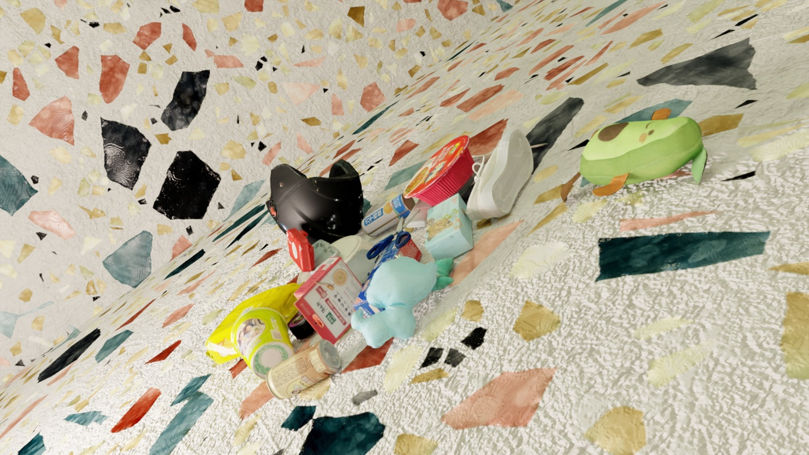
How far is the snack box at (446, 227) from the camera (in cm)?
111.3
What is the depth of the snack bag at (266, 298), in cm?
126.9
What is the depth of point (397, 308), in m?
0.92
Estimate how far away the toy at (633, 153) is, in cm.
89.6
